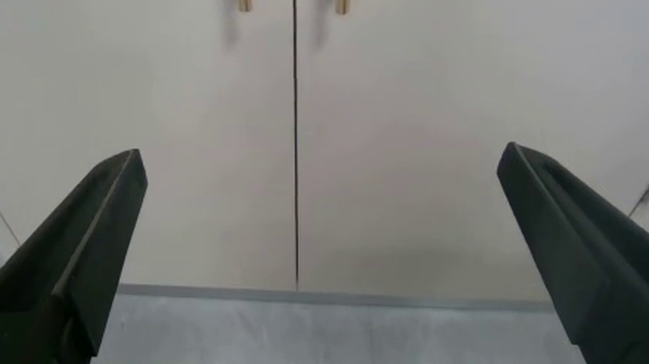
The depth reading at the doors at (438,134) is 476 mm.
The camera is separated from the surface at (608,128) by 477 mm.
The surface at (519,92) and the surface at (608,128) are 105 mm apart.
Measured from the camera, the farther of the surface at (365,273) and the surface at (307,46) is the surface at (365,273).
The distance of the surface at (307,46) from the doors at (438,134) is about 158 mm.
